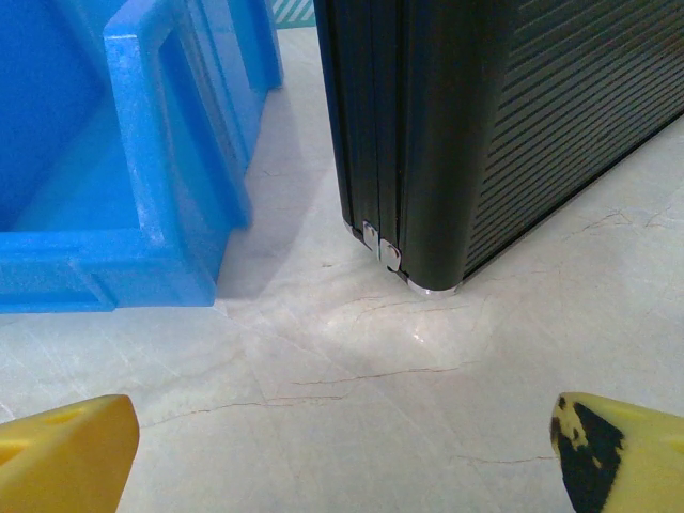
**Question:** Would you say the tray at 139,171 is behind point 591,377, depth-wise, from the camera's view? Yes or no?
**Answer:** no

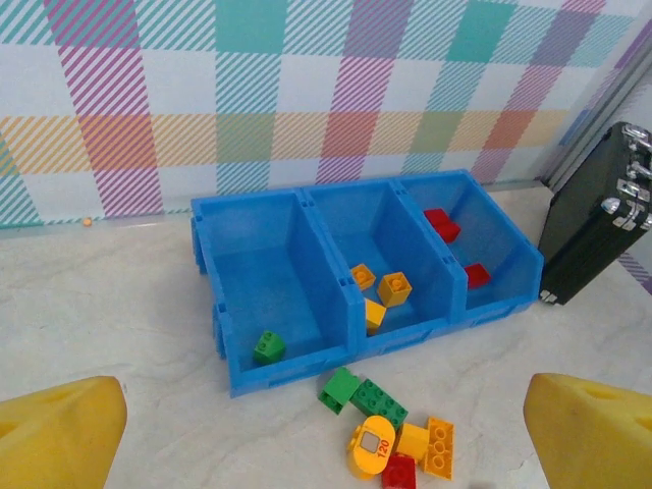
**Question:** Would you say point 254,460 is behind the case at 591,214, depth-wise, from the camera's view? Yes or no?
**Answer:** no

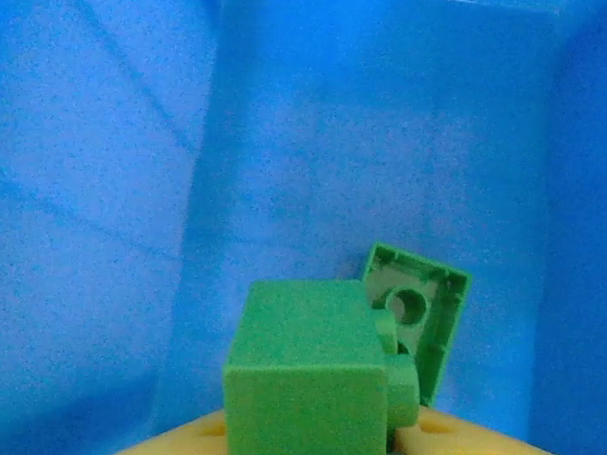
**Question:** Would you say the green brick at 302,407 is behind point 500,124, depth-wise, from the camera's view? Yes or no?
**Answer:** no

